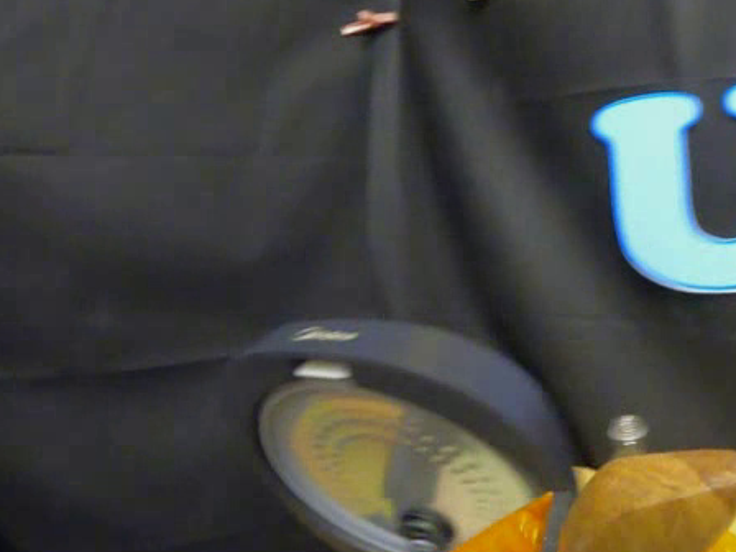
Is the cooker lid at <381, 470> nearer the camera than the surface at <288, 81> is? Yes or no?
Yes.
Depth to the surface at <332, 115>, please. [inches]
Its depth is about 40.9 in.
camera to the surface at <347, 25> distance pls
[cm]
It's 107.8 cm away.
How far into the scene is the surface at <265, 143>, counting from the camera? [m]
Approximately 1.048 m.
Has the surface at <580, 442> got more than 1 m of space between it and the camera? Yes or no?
No.
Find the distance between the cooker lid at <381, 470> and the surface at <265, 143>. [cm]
That's roughly 86.6 cm.
